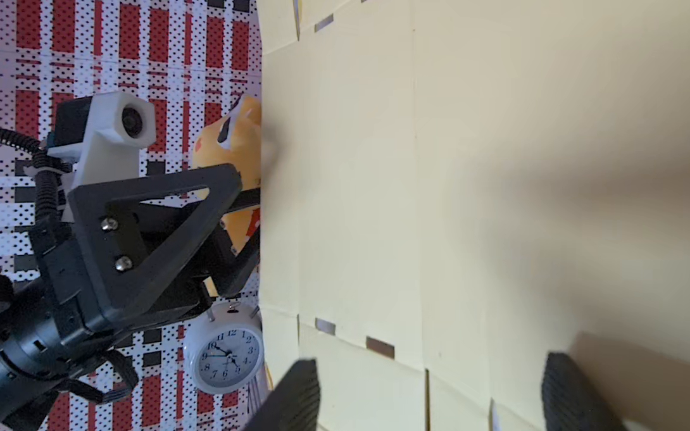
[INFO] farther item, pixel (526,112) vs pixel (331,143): pixel (331,143)
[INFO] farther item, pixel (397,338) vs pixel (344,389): pixel (344,389)
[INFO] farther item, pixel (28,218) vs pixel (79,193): pixel (28,218)
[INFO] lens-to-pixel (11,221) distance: 62 cm
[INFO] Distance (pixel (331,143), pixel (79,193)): 13 cm
